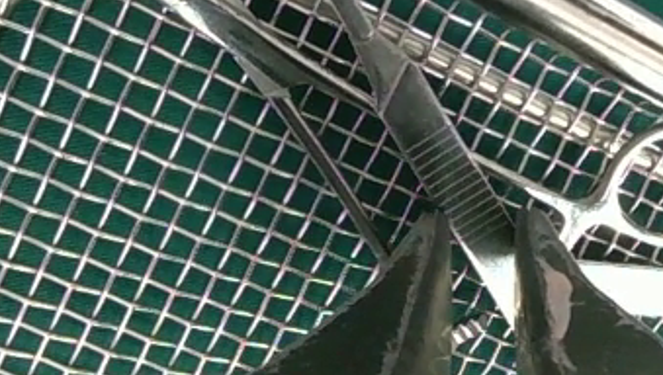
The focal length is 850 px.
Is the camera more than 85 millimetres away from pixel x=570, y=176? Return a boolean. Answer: True
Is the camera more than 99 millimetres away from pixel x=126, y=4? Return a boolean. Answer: True
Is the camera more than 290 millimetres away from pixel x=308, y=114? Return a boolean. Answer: False
